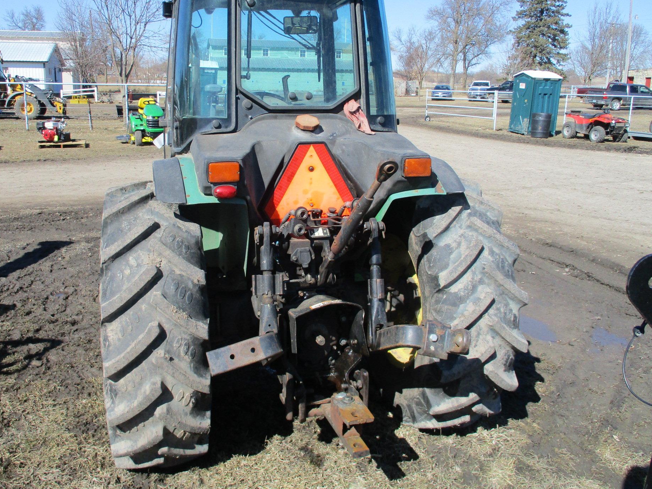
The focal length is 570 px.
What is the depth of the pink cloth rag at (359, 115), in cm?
351.8
